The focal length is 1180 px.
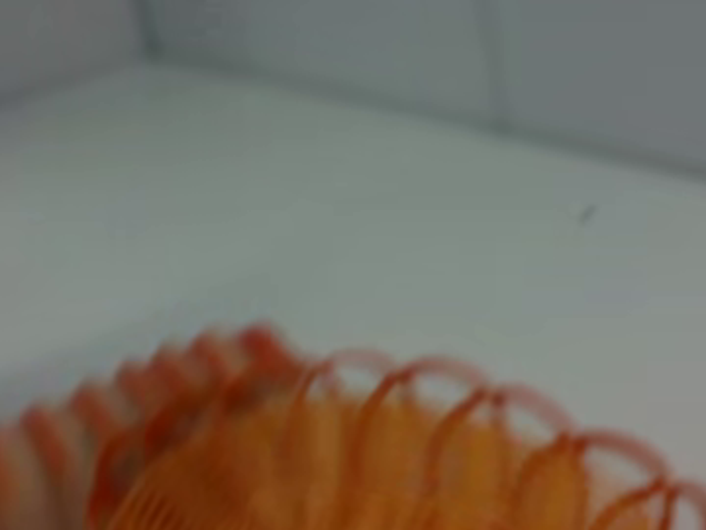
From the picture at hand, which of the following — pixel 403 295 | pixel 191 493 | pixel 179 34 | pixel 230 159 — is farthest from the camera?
pixel 179 34

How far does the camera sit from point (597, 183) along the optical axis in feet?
1.951

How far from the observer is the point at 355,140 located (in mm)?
713

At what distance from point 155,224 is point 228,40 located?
0.291 metres

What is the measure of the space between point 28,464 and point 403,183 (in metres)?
0.311

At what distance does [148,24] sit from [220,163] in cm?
32.0

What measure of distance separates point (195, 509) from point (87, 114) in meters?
0.554

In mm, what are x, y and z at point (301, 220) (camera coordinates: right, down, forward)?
(-27, -23, 613)

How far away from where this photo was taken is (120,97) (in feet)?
2.944

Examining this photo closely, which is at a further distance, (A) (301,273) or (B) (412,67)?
(B) (412,67)

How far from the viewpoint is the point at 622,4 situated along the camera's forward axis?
57.2 centimetres

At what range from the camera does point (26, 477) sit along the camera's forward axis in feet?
1.221

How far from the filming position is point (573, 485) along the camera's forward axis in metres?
0.335

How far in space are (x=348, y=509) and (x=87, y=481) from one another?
0.083 meters

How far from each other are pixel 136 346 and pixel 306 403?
148 millimetres

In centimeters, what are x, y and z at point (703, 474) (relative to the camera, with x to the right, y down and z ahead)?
(10.6, 6.3, 37.6)

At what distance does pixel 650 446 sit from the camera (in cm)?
39.3

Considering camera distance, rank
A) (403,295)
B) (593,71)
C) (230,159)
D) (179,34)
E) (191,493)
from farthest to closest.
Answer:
1. (179,34)
2. (230,159)
3. (593,71)
4. (403,295)
5. (191,493)

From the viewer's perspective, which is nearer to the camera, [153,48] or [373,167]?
[373,167]

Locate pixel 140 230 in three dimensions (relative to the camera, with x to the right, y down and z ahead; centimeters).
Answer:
(-11.5, -1.9, 63.9)

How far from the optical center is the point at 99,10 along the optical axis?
966 mm

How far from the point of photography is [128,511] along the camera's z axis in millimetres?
359

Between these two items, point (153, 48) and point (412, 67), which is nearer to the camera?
point (412, 67)
